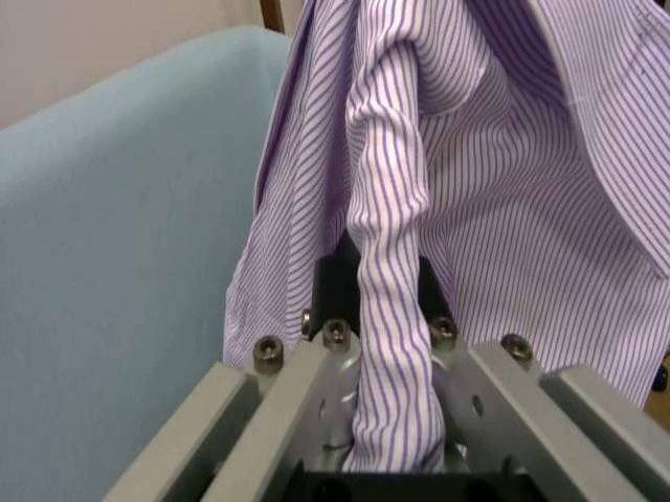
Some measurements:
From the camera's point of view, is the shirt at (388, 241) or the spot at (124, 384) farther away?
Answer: spot at (124, 384)
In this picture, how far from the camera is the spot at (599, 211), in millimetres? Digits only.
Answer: 153
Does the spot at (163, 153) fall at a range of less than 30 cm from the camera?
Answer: No.
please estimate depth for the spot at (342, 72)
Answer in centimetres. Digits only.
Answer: 13.2
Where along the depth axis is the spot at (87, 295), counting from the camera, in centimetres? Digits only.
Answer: 42.3
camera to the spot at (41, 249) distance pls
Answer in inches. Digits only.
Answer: 14.7
